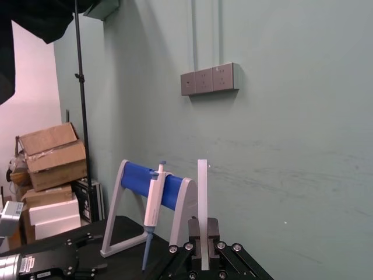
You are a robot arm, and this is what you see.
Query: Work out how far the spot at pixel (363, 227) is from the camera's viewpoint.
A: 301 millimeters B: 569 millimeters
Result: B
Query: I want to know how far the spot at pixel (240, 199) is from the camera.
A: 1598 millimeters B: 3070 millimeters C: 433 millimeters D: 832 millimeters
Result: D
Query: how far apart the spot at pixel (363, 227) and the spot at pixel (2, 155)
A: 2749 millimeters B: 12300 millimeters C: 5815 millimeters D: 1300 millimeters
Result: A
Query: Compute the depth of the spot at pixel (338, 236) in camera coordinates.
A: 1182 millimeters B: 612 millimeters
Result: B
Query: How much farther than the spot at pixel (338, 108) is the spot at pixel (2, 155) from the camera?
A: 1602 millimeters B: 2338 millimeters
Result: A
